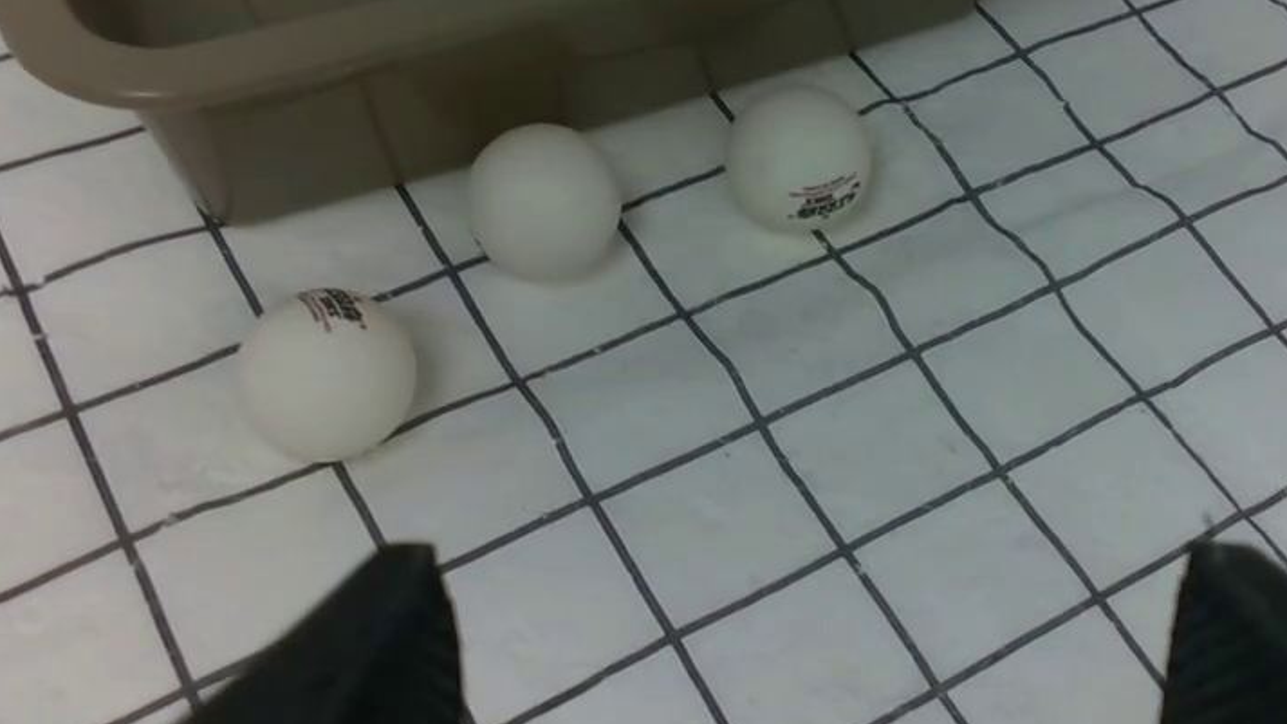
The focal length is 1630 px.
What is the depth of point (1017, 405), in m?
0.422
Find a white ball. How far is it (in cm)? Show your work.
Position in the image: (329, 362)
Edges: (247, 414), (407, 334)
Span in the image = sqrt((407 - 247)^2 + (414 - 334)^2) = 179 px
Real span ≈ 3.9 cm
Distance = focal length * real span / span in the image = 1630 * 3.9 / 179 = 35.5 cm
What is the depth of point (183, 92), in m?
0.331
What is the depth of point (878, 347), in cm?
42.6
